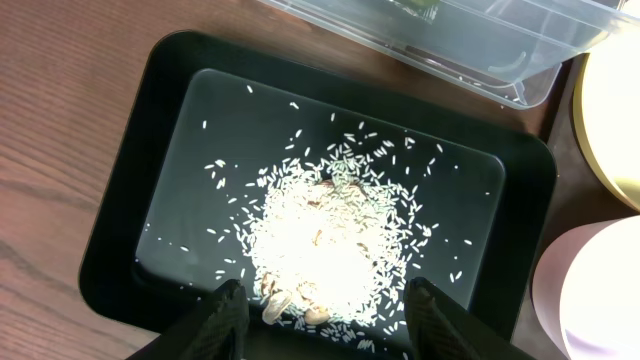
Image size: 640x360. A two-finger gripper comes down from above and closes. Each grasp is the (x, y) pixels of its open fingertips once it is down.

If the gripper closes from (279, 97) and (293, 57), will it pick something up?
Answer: Yes

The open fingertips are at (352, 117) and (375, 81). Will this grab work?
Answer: Yes

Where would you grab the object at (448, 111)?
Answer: [[351, 118], [362, 77]]

